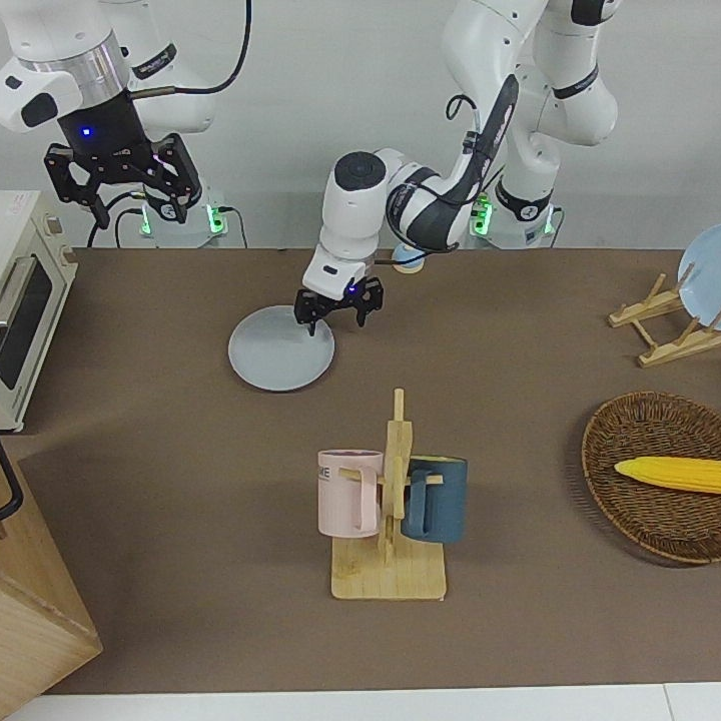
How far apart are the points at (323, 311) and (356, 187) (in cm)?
26.7
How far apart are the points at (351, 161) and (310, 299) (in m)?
0.259
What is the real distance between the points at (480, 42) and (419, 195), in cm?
21.0
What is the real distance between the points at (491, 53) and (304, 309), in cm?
46.4
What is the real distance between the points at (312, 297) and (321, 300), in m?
0.016
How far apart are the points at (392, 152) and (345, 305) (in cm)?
26.5
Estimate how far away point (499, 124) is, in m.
0.839
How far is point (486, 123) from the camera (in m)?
0.833
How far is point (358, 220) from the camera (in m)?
0.843
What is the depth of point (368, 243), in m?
0.895
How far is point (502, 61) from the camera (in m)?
0.819
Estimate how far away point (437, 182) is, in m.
0.871
